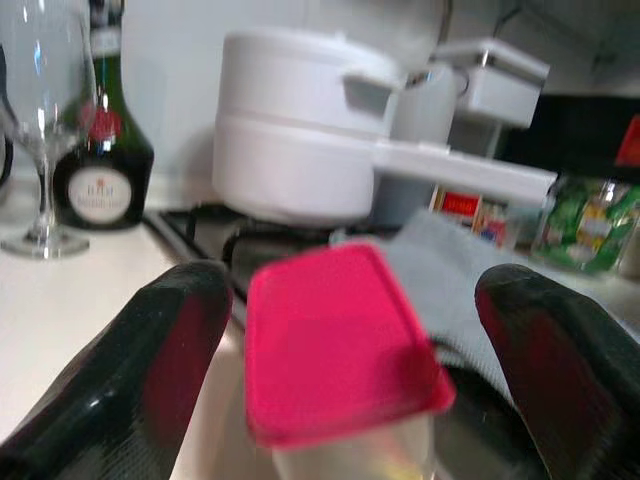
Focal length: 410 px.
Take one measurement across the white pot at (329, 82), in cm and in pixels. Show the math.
Real size ≈ 17.0 cm
Edges: (223, 67), (395, 92)
Size in the image = √((395 − 223)² + (92 − 67)²) = 174 px
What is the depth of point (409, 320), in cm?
14.0
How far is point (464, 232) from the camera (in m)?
0.37
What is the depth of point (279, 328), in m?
0.15
